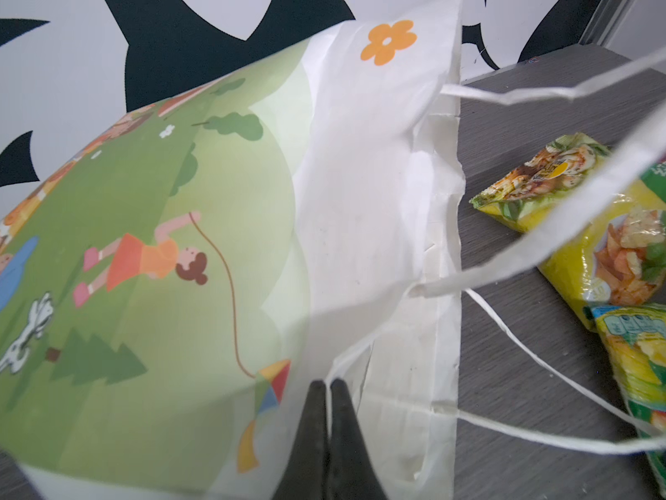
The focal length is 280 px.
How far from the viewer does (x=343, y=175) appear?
0.382ft

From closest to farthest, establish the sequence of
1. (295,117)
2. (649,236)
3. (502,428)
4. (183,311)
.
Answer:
(183,311)
(295,117)
(502,428)
(649,236)

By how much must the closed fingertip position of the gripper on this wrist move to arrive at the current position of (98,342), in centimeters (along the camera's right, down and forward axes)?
(-8.9, -1.4, 1.2)

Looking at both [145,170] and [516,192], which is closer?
[145,170]

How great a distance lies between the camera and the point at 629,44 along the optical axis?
1.540 feet

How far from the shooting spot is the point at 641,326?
0.195 meters

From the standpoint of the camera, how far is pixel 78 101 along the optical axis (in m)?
0.284

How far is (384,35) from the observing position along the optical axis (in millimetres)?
133

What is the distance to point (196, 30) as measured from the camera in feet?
0.927

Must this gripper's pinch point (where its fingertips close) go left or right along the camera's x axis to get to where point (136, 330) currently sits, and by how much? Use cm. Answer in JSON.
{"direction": "left", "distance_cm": 7.0}

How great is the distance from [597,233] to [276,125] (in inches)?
10.29

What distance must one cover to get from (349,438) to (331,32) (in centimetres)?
17.3

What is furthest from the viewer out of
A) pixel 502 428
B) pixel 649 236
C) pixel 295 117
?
pixel 649 236

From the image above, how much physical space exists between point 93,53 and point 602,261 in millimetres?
488

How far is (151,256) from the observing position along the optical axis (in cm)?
11.3

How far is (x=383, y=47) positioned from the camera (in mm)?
131

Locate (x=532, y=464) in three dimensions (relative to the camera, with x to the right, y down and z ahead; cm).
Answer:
(12.6, 12.7, 18.5)

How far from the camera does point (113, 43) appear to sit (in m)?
0.264

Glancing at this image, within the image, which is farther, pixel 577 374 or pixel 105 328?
pixel 577 374

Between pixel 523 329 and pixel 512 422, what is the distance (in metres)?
0.067

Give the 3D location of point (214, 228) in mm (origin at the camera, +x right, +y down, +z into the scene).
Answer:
(-48, -9, 112)

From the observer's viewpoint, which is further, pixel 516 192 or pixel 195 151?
pixel 516 192

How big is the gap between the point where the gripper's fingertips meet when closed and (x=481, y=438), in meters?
0.158

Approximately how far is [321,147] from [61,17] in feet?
1.016

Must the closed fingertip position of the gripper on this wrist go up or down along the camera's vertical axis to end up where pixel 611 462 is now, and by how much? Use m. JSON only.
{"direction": "down", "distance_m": 0.077}

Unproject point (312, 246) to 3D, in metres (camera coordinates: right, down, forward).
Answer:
(-0.008, -0.002, 0.109)

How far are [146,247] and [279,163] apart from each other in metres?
0.065
